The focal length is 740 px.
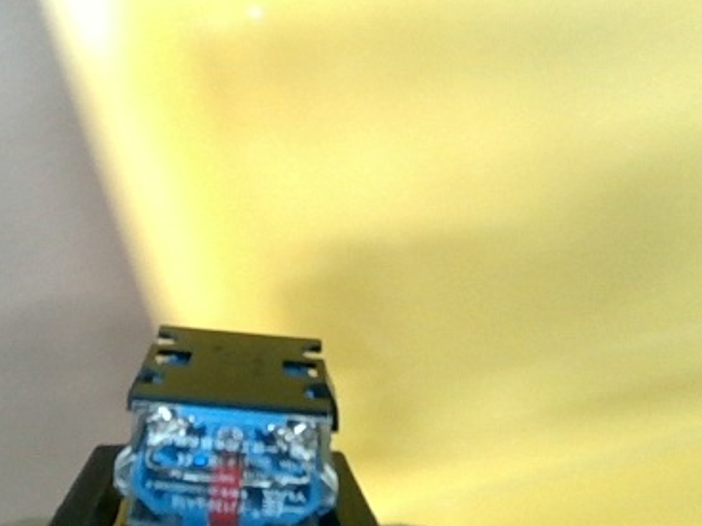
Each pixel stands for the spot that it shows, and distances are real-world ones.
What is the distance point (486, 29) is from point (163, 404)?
141 mm

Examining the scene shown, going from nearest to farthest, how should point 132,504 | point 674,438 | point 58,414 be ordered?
1. point 132,504
2. point 58,414
3. point 674,438

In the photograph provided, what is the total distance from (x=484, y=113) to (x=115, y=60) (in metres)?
0.103

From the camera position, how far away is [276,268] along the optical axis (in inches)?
8.70

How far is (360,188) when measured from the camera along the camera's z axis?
0.216m

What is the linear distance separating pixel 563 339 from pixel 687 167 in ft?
0.207

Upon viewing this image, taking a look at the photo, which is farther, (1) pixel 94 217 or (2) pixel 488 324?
(2) pixel 488 324

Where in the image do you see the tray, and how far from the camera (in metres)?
[519,138], 0.216 metres

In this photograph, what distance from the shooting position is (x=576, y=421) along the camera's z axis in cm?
25.3

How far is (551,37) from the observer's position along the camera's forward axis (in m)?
0.207

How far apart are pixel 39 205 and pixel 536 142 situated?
0.146 metres

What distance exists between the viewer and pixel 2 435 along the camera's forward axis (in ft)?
0.764

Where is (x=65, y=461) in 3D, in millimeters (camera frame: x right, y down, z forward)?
(-94, 66, 239)

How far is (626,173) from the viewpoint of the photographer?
8.83 inches

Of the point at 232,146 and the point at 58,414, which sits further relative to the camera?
the point at 58,414

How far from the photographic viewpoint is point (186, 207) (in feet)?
0.640

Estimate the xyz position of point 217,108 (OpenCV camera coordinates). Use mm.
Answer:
(-37, -43, 202)

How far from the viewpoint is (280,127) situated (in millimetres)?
206
